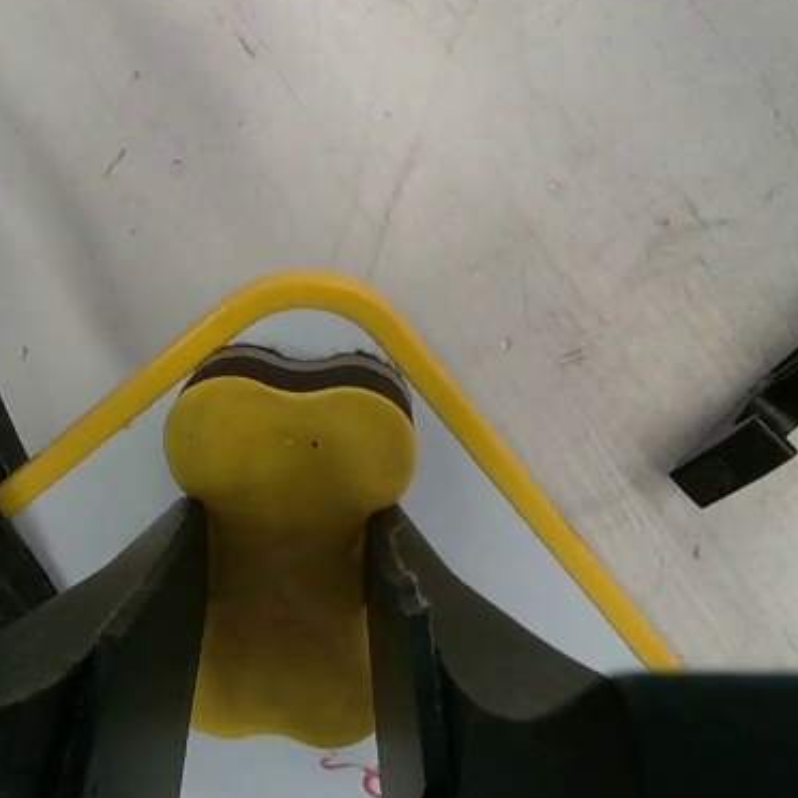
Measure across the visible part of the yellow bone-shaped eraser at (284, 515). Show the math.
Physical size ≈ 6.9 cm
Endpoints: (268, 735), (296, 358)
Size in pixels = √((296 - 268)² + (735 - 358)²) = 378 px
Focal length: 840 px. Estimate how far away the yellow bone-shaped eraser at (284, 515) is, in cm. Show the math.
Distance = focal length × physical size / size in pixels = 840 × 6.9 / 378 = 15.3 cm
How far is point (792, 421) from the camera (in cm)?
21.4
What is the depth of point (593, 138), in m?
0.240
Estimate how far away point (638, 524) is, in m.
0.245
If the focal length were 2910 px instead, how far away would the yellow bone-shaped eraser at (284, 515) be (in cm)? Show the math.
Distance = focal length × physical size / size in pixels = 2910 × 6.9 / 378 = 53.1 cm
